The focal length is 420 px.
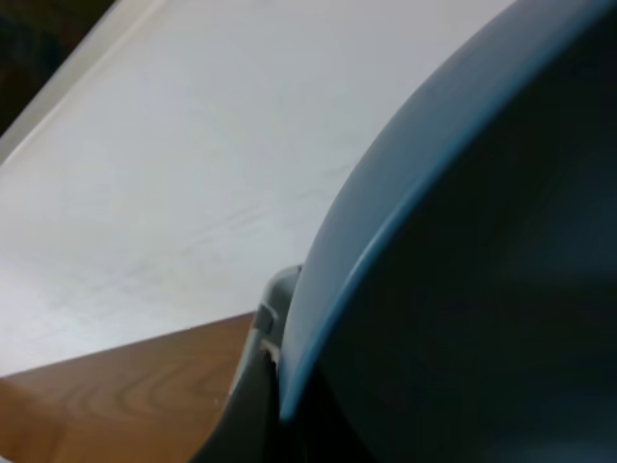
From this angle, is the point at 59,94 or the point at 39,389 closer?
the point at 59,94

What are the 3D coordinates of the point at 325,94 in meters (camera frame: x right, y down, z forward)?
(0.014, -0.112, 0.344)

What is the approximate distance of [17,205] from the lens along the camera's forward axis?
517 mm

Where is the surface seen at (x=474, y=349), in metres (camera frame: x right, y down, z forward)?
(0.049, 0.035, 0.130)

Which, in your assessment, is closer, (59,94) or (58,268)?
(59,94)

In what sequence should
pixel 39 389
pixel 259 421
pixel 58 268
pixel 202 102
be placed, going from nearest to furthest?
pixel 259 421
pixel 202 102
pixel 58 268
pixel 39 389

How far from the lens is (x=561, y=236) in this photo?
4.72 inches

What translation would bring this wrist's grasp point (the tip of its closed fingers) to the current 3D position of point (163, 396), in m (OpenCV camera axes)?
(-0.199, 0.204, 0.489)

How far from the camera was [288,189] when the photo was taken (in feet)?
1.377

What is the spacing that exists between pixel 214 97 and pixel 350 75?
120 mm

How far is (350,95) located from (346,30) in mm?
51

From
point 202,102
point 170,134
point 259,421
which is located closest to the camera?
point 259,421

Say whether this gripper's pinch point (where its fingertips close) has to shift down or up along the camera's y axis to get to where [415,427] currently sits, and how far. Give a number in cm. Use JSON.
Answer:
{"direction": "down", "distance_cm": 2.7}

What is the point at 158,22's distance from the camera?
0.322m

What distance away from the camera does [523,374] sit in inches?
5.39

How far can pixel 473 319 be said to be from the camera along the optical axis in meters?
0.126

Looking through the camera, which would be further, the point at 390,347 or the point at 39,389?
the point at 39,389

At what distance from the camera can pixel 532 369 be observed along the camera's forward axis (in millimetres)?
137

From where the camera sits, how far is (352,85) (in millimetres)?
335

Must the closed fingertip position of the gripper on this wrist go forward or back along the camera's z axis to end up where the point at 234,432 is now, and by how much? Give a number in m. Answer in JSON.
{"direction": "back", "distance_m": 0.036}

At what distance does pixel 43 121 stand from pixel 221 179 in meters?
0.199

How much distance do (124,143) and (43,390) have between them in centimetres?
74.1

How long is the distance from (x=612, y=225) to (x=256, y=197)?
344mm

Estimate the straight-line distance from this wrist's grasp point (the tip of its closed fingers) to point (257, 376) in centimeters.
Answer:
1.9

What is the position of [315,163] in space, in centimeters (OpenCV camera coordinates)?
(0.6, -6.3, 39.3)

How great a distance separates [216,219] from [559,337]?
1.256 feet

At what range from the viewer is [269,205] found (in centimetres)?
43.8
